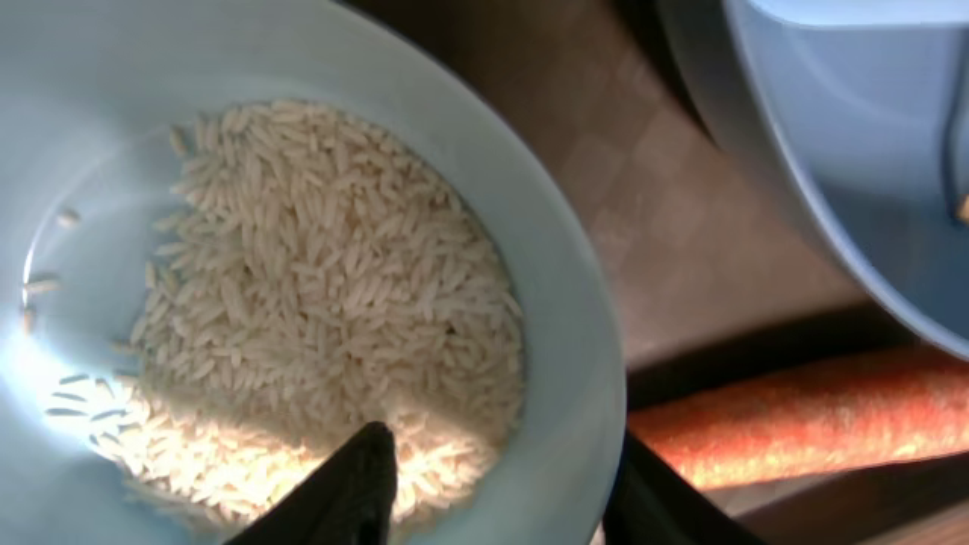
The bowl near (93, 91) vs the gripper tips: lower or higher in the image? higher
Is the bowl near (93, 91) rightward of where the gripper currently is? no
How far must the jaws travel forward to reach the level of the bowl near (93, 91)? approx. 18 mm
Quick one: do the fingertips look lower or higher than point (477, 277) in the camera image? lower
